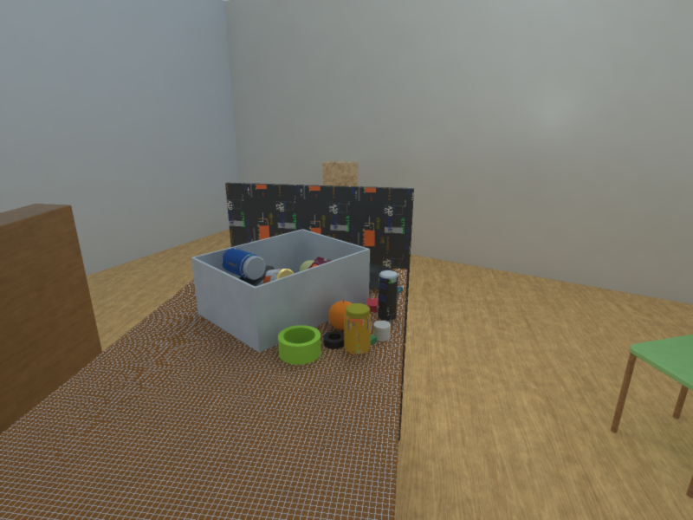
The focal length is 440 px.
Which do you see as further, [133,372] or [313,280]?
[313,280]

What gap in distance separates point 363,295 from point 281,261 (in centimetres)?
30.8

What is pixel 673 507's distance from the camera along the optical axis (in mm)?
1717

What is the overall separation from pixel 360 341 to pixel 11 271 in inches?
59.05

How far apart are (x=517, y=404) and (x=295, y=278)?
1725 mm

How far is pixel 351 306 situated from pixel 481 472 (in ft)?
4.17

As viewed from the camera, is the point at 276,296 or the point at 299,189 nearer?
the point at 276,296

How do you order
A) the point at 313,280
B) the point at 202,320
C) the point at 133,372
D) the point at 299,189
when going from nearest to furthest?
the point at 133,372 < the point at 313,280 < the point at 202,320 < the point at 299,189

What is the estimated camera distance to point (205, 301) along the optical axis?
1.21 m

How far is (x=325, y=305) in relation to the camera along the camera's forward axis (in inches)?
47.29

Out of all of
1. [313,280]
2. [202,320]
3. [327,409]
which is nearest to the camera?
[327,409]

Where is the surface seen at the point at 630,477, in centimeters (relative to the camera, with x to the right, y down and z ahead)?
(119.0, 91.4, 185.1)

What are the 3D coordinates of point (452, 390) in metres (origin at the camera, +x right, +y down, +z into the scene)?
(0.579, 0.712, 2.408)

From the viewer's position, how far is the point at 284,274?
1196mm

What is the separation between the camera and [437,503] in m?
1.73

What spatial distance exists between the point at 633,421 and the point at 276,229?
1973 millimetres

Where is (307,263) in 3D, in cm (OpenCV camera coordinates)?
(-12.0, 1.2, 137.4)

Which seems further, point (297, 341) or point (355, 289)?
point (355, 289)

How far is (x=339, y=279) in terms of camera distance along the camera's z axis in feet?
3.99

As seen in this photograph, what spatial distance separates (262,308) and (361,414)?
0.35 m

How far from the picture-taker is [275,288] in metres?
1.06

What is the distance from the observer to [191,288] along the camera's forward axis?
1.44 metres

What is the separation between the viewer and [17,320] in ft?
5.75
